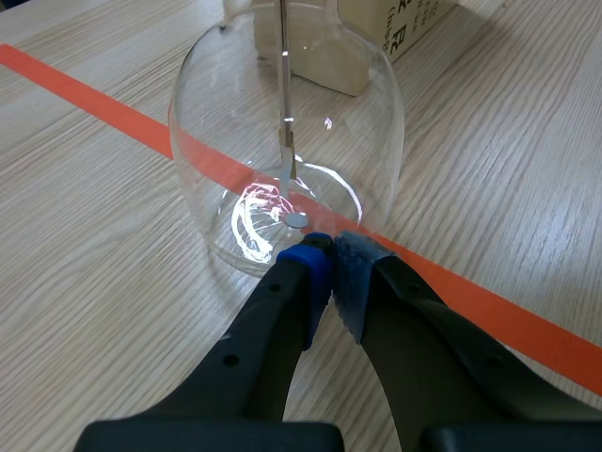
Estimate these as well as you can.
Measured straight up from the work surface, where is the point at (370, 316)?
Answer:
0.053m
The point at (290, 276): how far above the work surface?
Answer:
0.067m
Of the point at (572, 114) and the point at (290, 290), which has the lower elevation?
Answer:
the point at (572, 114)
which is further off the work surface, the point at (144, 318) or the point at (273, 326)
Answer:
the point at (273, 326)
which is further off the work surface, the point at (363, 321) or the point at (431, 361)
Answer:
the point at (431, 361)
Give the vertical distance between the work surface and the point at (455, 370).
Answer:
0.081m
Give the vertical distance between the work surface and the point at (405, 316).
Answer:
0.071m
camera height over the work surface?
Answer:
0.153m
